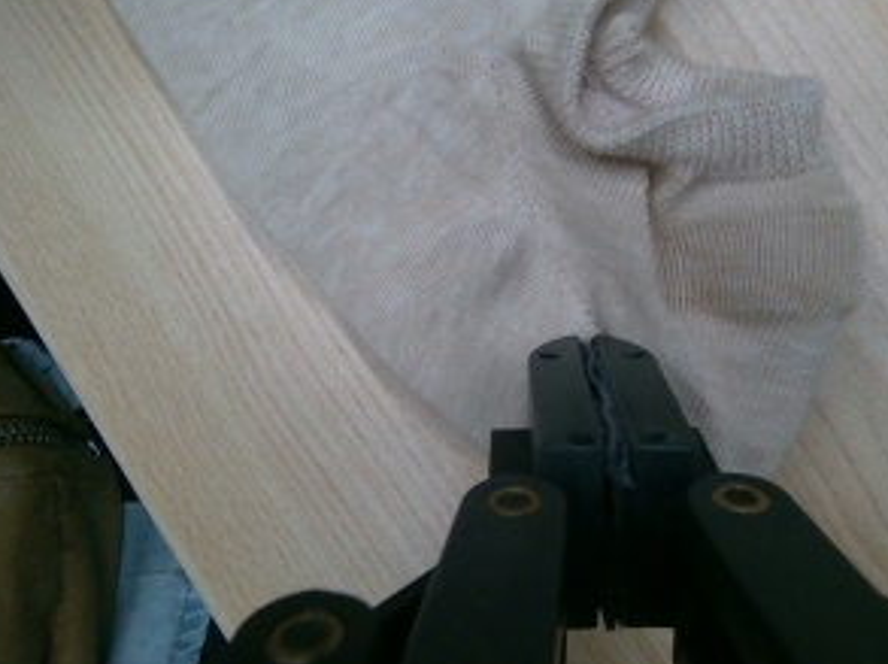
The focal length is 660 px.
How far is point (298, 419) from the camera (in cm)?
12.0
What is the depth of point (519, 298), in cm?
11.5
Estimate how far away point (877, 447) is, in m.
0.108
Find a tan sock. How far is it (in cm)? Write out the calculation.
Location: (522, 186)
Endpoints: (253, 227), (856, 227)
Apparent size = 856 - 253 = 603 px
Actual size ≈ 10.7 cm
Distance from the camera = focal length · actual size / apparent size = 660 · 10.7 / 603 = 11.7 cm
